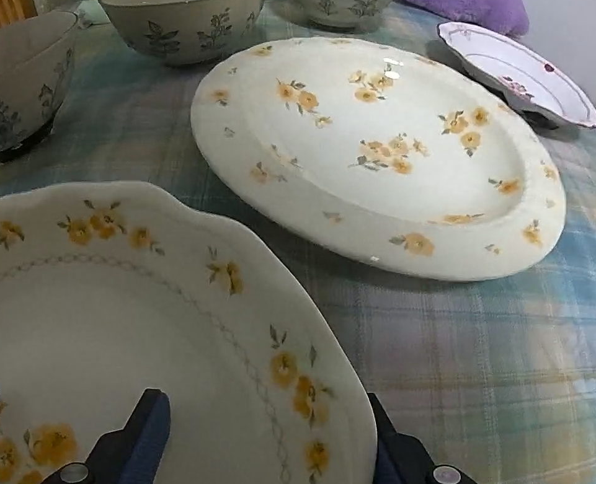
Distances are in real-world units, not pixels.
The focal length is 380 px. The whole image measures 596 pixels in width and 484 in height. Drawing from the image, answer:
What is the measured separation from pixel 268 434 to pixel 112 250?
0.090 m

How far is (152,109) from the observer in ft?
0.755

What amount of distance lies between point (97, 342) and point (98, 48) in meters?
0.308

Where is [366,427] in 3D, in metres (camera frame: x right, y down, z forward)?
(0.019, 0.048, 0.090)

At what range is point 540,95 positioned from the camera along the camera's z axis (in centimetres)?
32.0

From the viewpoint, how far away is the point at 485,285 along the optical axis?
0.172 meters

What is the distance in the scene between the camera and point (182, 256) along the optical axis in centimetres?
13.1

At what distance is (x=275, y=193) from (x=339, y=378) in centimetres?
7.3

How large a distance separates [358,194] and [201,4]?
15.2cm

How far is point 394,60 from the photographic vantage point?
24.8 centimetres

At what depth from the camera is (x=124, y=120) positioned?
22.2cm

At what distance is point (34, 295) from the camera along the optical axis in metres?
0.128

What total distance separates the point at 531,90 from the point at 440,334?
32.1 cm

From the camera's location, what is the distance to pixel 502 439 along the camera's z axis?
127 mm

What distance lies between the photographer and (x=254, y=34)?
31.8 cm

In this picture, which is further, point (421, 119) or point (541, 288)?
point (421, 119)

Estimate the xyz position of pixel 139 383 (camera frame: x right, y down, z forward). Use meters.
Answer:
(-0.055, 0.049, 0.119)

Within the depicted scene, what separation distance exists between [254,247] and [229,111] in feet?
0.279

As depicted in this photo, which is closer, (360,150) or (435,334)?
(435,334)

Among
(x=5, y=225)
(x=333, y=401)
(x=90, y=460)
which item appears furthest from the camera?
(x=5, y=225)

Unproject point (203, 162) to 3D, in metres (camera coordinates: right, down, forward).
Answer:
(-0.050, -0.044, 0.200)

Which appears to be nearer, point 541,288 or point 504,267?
point 504,267

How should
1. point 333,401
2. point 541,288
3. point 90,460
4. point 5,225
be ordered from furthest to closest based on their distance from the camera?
point 541,288
point 5,225
point 333,401
point 90,460
